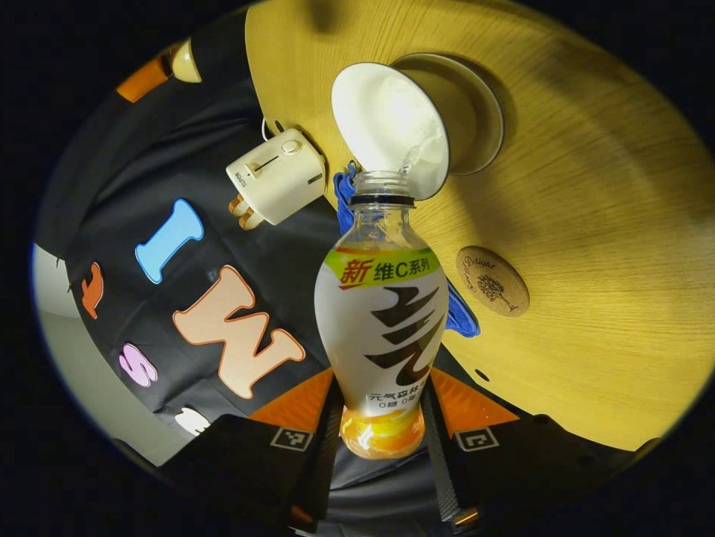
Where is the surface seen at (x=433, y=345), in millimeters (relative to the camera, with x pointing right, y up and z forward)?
(32, -38, 94)

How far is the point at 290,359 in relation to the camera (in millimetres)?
642

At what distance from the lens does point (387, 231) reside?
9.8 cm

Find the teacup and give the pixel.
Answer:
(396, 127)

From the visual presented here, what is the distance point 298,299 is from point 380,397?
595mm

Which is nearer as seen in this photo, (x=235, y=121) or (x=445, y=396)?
(x=445, y=396)

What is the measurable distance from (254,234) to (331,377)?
61.1 centimetres

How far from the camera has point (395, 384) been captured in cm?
9.3

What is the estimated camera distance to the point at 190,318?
0.623m

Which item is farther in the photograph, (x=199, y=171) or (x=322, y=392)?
(x=199, y=171)

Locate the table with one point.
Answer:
(615, 262)

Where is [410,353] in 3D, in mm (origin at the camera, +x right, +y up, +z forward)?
(20, -38, 87)

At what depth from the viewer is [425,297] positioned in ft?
0.280

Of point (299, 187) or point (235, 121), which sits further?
point (235, 121)

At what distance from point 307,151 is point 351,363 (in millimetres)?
395

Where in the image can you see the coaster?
(492, 281)

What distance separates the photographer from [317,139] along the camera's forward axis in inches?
13.83

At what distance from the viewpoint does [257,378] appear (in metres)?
0.625

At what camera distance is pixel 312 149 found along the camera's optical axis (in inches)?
14.39

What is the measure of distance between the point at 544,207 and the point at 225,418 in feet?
0.694

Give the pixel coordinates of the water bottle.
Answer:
(381, 327)
